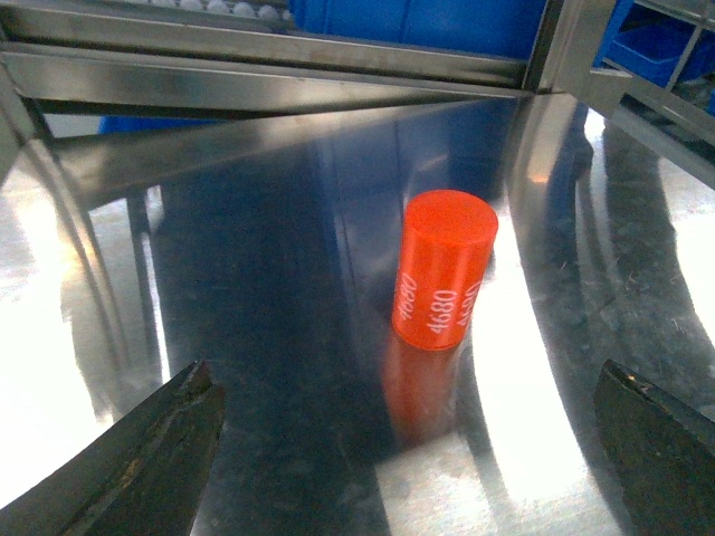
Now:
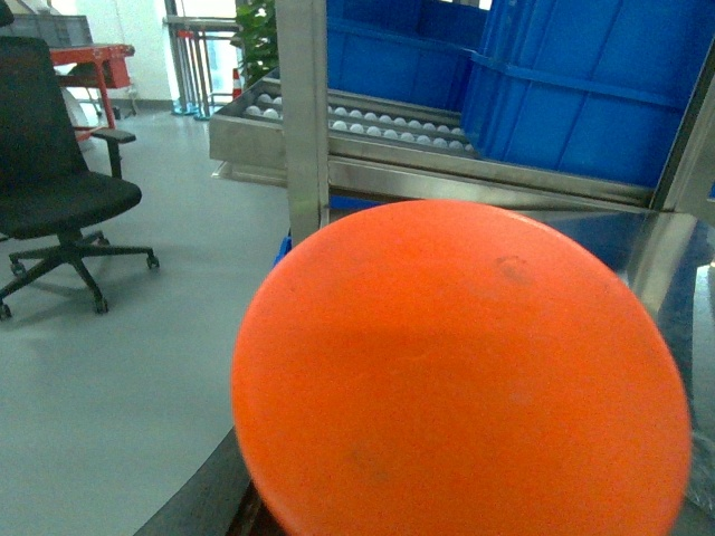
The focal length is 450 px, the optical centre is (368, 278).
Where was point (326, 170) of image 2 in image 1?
[3, 70]
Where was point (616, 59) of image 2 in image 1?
out of view
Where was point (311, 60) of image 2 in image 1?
out of view
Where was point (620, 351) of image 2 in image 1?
moved
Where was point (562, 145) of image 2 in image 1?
[404, 3]
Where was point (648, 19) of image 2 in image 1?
out of view
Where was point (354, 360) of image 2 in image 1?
out of view
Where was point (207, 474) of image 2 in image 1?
on the gripper
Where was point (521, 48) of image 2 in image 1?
out of view
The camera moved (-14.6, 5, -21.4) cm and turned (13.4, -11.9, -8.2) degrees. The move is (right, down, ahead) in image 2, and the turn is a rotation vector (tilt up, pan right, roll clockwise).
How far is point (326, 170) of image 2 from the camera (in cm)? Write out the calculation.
Match in image 1: (3, 70)
Lens distortion: small
Corrected for the turn = (3, 70) rotated by (-13.4, 11.9, 8.2) degrees = (177, 170)
Shift in x = 177 - 326 = -149 px
Pixels from centre = 177 - 368 = -191 px
Depth = (focal length * move right - pixels from centre * move ahead) / shift = (450 * (-14.6) - (-191) * (-21.4)) / (-149) = (-6570 - 4087.4) / (-149) = -10657.4 / (-149) = 71.5 cm
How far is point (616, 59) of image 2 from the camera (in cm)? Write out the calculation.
Match in image 1: out of view, so can't triangulate
Depth: about 72.3 cm
